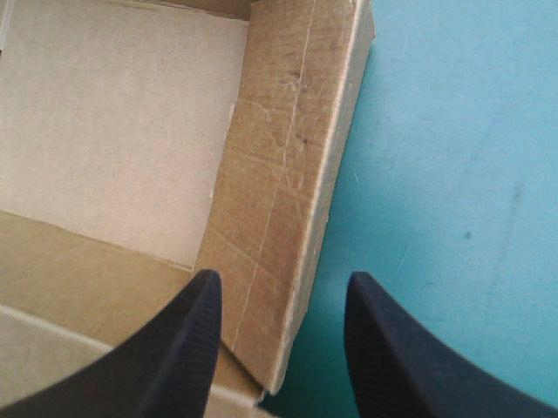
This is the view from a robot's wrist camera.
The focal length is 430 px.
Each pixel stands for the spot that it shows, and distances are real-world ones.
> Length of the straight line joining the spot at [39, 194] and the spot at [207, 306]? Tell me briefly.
About 269 millimeters apart.
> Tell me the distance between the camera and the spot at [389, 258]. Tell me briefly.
About 275 millimeters from the camera.
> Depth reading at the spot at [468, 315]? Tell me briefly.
265 millimeters from the camera.
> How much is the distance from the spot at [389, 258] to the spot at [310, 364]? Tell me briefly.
It comes to 87 millimeters.
